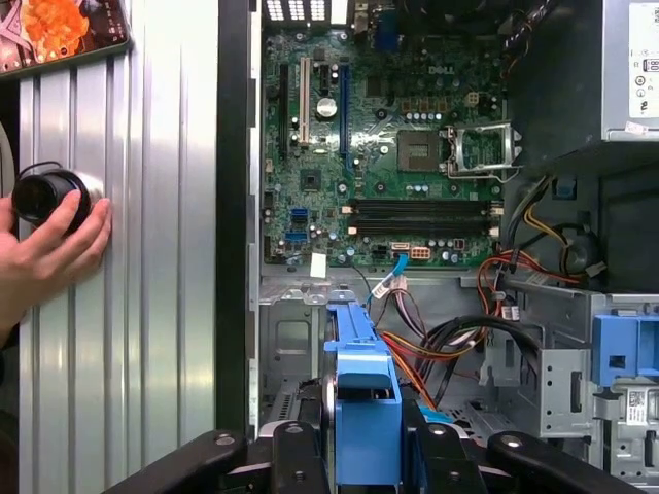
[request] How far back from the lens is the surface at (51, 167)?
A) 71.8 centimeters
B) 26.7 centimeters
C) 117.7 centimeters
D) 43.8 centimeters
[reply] D
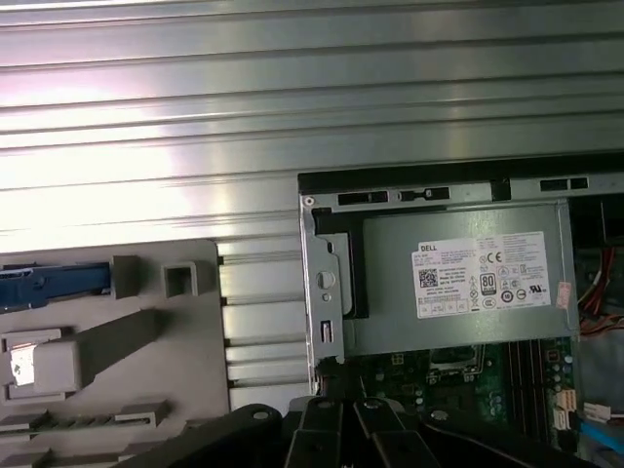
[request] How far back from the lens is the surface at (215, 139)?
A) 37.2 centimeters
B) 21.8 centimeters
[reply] A
